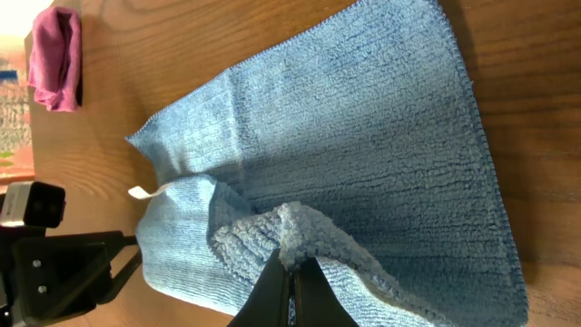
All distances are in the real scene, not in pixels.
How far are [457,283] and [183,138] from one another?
237mm

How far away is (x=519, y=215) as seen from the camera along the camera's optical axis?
0.397ft

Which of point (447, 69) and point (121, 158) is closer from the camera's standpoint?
point (447, 69)

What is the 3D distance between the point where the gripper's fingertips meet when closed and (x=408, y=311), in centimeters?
5.6

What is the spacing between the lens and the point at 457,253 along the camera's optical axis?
130 millimetres

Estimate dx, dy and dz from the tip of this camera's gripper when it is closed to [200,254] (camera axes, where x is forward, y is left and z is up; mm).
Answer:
(143, 71, -40)

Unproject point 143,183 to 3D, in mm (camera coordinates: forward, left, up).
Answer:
(345, 169, -25)

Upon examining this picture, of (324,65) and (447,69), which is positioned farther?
(324,65)

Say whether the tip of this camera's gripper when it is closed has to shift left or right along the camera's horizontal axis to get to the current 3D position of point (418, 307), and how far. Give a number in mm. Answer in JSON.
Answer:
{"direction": "right", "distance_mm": 52}

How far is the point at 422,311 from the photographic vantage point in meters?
0.115

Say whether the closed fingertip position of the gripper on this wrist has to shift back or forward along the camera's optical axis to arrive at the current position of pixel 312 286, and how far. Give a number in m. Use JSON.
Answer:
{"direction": "back", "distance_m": 0.027}

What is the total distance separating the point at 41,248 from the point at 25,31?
2.676ft

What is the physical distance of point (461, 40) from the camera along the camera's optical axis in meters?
0.130

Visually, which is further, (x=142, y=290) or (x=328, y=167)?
(x=142, y=290)

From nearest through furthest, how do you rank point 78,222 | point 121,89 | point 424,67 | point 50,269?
point 424,67 < point 50,269 < point 121,89 < point 78,222

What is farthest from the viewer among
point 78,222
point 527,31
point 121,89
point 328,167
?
point 78,222

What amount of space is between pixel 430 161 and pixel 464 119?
23 millimetres

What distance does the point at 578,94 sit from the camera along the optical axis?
0.108 meters

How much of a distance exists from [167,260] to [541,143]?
0.906 feet

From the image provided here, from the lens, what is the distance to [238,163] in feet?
0.732

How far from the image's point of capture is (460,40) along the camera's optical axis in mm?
130

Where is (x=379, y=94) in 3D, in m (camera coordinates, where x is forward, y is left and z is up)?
(0.152, -0.048, 0.035)

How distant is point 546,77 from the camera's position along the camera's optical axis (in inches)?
4.44

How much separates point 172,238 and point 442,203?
8.66 inches

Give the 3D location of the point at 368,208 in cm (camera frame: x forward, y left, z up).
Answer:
(15.7, -4.3, -2.5)

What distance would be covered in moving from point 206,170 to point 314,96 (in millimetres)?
123

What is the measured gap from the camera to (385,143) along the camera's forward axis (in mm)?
150
